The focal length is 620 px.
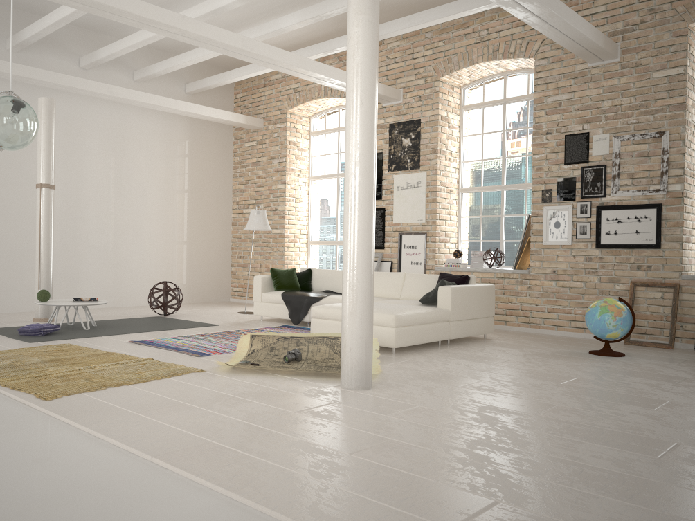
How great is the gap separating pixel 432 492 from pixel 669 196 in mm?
6354

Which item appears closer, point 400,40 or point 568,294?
point 568,294

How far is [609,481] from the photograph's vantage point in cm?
298

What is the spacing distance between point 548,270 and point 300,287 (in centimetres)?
342

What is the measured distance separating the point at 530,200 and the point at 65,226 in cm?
736

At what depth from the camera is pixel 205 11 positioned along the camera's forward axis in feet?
25.6

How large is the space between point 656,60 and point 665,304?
9.50 ft

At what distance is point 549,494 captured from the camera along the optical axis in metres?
2.77

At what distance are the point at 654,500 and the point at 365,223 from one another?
2.52 m

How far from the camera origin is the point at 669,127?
7.81 m

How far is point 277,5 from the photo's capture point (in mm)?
9320

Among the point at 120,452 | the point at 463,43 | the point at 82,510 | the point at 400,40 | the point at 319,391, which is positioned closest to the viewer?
the point at 82,510

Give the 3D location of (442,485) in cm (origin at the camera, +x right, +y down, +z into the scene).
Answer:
(41, 99, 280)

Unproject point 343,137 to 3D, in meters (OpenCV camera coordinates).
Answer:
(-0.10, -2.32, 11.72)

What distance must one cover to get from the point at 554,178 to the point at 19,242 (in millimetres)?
7929

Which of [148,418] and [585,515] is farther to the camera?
[148,418]

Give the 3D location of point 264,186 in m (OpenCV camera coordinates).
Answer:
(-1.65, -1.46, 12.07)

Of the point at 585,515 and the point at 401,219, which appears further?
the point at 401,219

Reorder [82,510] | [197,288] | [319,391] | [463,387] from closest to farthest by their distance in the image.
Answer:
[82,510], [319,391], [463,387], [197,288]

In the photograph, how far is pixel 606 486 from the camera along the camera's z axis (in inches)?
115

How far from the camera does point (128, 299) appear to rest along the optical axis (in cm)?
1076

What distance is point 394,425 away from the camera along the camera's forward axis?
3.74 metres

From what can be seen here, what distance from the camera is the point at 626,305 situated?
687 centimetres
